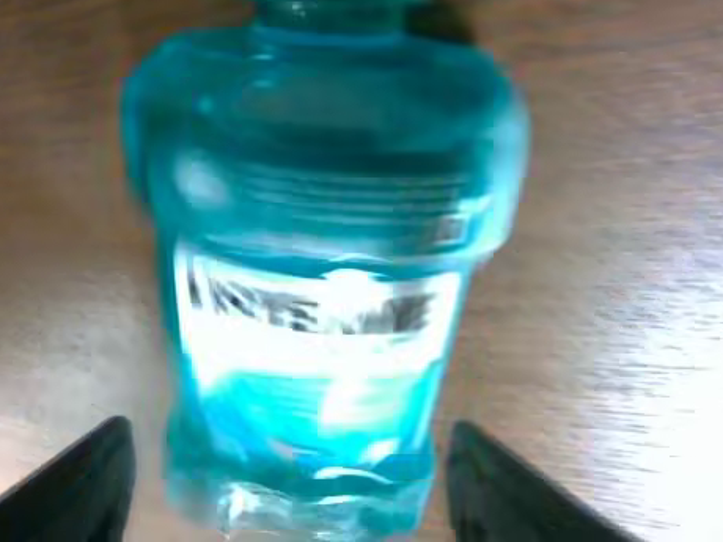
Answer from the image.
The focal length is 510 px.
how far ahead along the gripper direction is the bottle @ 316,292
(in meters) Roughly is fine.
0.01

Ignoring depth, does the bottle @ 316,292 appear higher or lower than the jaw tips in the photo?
higher

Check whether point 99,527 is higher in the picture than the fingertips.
no

